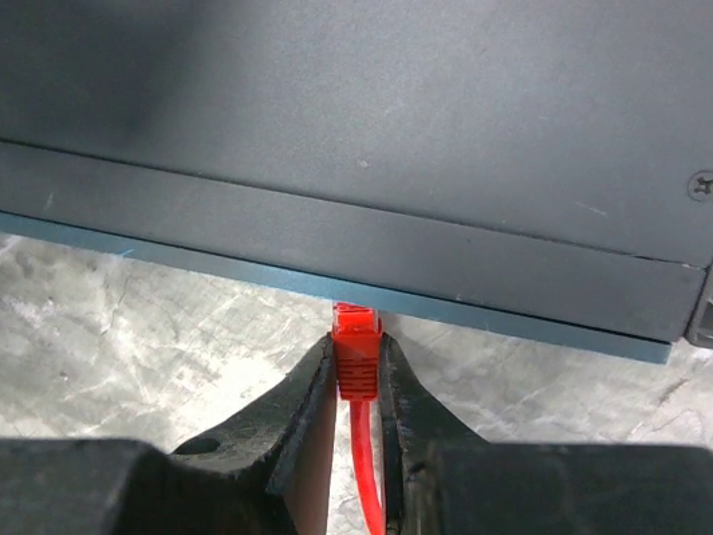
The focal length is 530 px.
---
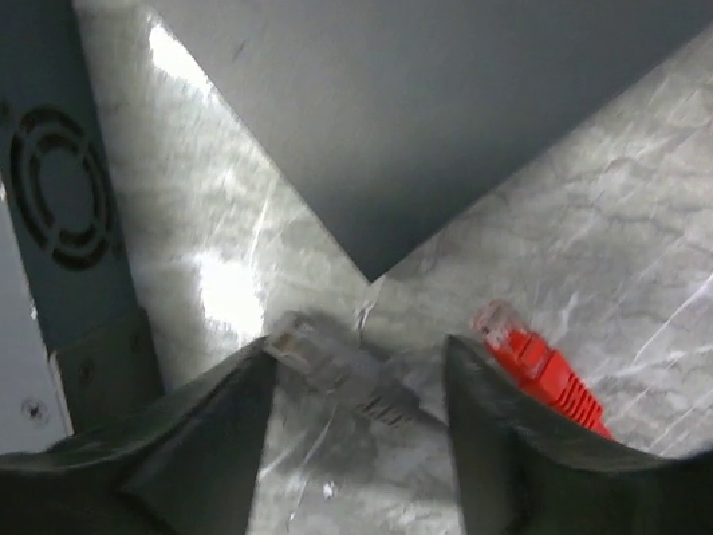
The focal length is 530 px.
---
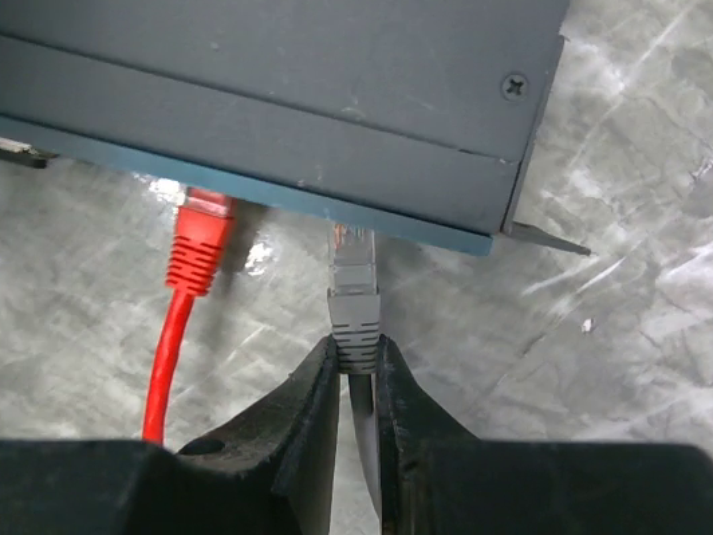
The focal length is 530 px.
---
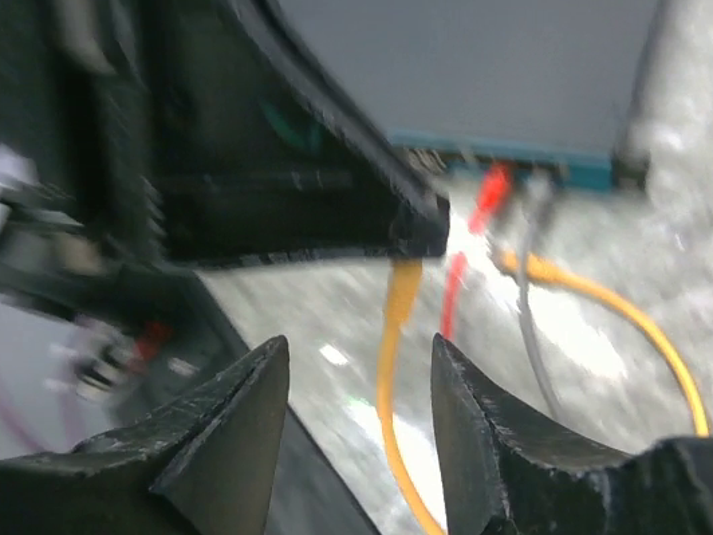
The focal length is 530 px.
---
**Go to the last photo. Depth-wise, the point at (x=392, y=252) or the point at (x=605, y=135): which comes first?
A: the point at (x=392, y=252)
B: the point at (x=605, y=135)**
A

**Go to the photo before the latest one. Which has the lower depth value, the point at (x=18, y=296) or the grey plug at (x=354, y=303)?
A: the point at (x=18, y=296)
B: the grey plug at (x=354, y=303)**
B

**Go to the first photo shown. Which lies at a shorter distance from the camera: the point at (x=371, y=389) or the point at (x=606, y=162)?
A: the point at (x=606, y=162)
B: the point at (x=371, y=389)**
A

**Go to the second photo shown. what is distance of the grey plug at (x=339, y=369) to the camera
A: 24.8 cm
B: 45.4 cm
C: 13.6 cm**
C

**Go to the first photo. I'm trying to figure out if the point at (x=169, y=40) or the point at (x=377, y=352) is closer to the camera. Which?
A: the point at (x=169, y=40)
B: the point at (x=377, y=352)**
A

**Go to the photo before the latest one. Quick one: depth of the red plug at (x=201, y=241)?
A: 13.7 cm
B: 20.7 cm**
A

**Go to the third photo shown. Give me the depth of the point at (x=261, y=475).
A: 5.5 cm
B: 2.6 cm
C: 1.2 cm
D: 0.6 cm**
A

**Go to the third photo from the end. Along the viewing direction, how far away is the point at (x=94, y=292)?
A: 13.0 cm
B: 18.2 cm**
A

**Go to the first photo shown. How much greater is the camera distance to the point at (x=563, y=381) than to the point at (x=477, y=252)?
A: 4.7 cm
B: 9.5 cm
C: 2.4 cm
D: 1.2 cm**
A

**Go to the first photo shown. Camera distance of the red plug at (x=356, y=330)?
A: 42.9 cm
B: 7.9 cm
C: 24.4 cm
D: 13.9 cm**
D

